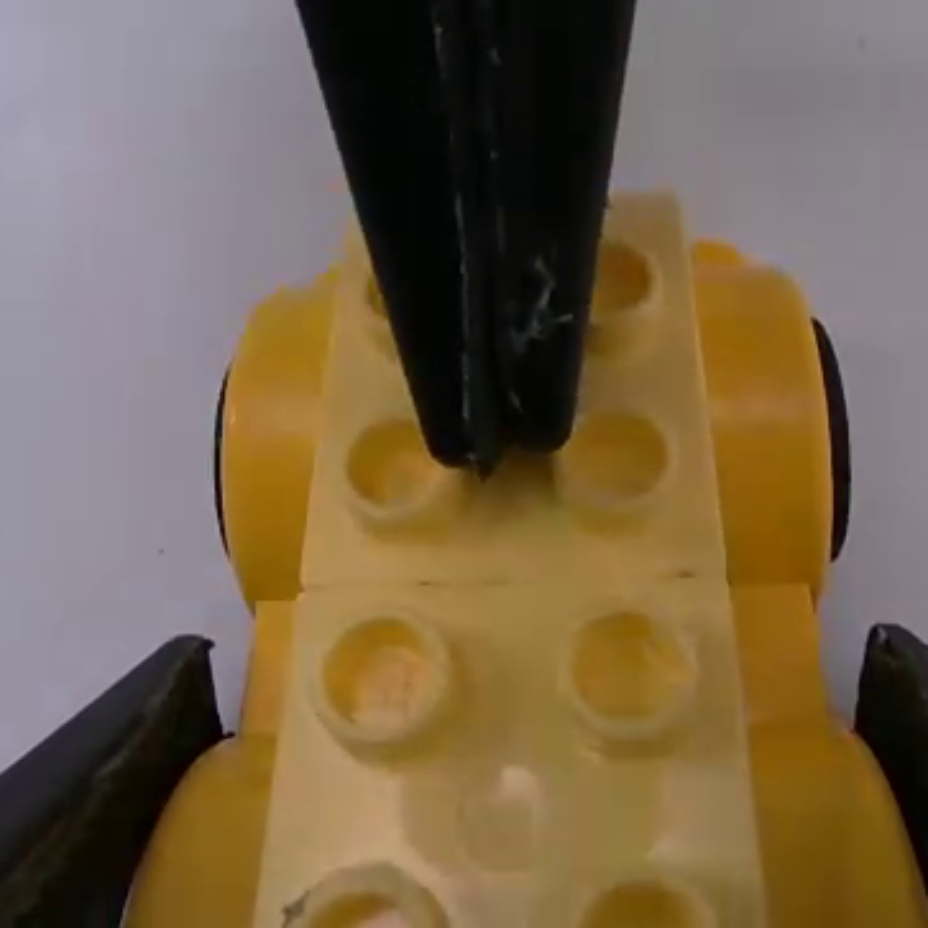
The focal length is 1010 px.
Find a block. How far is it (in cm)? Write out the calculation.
Location: (517, 755)
Edge pixels: (279, 752), (745, 752)
Span in the image = 745 - 279 = 466 px
Physical span ≈ 3.2 cm
Depth = focal length · physical span / span in the image = 1010 · 3.2 / 466 = 6.9 cm
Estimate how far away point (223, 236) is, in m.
0.15
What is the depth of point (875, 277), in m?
0.13
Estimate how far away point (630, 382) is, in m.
0.08
